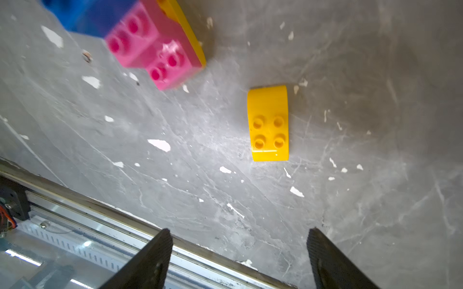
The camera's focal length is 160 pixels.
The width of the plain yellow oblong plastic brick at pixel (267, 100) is 31 millimeters.
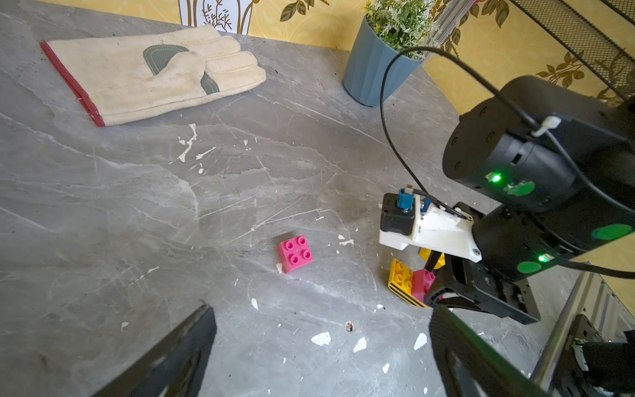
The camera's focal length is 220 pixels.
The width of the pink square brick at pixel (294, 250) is 35 millimeters.
